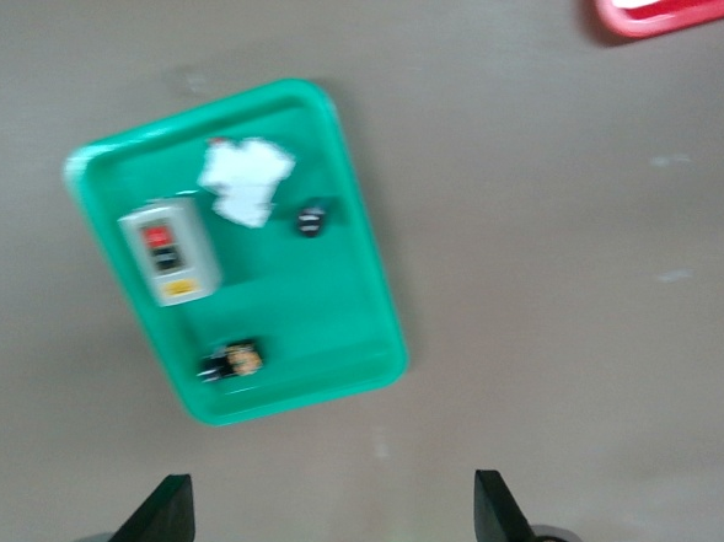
Looking down the gripper's axis, how far ahead of the tips is the green tray at (306,295)? [m] Return JSON.
=> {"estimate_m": 0.368}
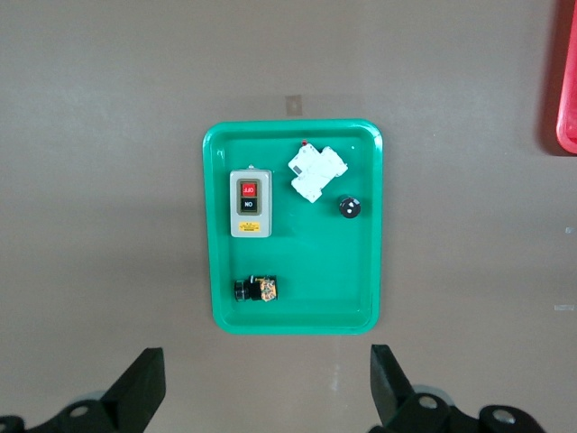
Looking down the gripper's axis, how far ahead of the tips is the green tray at (321,254)? [m] Return JSON.
=> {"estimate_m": 0.396}
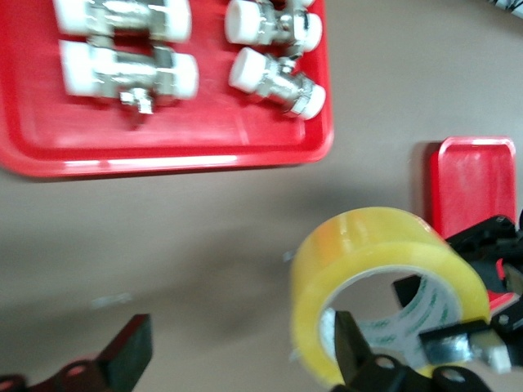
Looking down the gripper's axis, how far ahead of the tips is the tape at (364,242)? [m] Return JSON.
=> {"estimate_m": 0.033}
